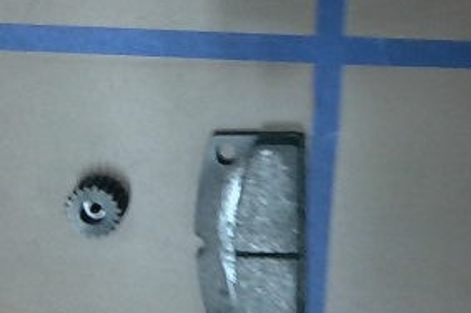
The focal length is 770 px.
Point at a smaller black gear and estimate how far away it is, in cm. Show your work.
Pixel: (97, 203)
Edge pixels: (78, 228), (119, 180)
Span in pixels = √((119 − 78)² + (228 − 180)²) = 63 px
True span ≈ 2.3 cm
Distance from the camera = focal length × true span / span in pixels = 770 × 2.3 / 63 = 28.1 cm
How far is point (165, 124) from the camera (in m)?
0.28
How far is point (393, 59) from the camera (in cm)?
26.6
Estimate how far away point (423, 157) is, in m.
0.28
